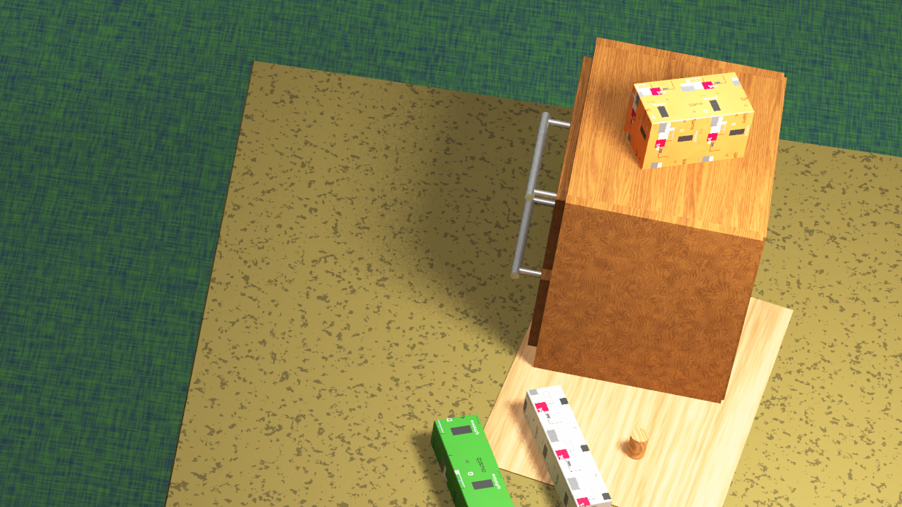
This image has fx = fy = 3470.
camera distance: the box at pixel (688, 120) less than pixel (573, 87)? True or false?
True.
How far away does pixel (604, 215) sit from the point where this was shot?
About 3.89 meters.
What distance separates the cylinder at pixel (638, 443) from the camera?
About 3.98 meters.
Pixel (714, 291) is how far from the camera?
About 3.95 meters.
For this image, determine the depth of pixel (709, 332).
About 4.00 meters.
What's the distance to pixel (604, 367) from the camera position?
About 4.06 meters.
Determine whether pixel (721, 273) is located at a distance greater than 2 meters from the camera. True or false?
True.
